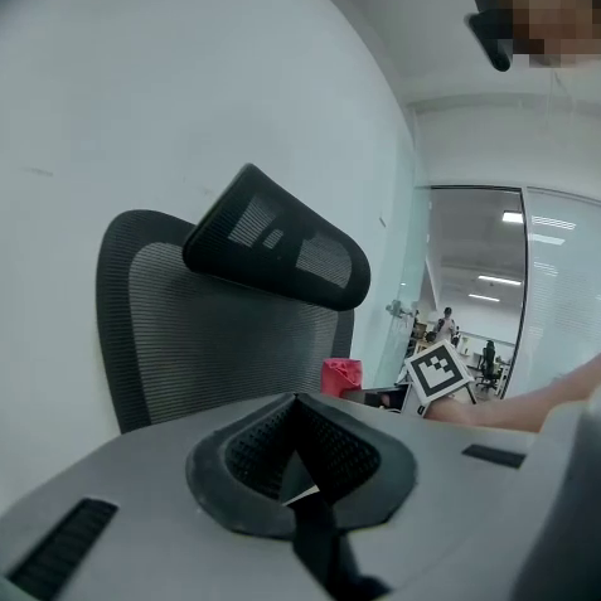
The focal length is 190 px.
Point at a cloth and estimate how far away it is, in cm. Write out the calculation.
Position in the image: (342, 374)
Endpoints: (321, 377), (362, 377)
Size in the image = 362 - 321 = 41 px
True size: about 6.8 cm
Depth = focal length * true size / size in the image = 190 * 6.8 / 41 = 31.5 cm
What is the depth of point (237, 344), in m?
0.28
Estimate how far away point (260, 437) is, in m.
0.07
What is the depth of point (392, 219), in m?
0.96
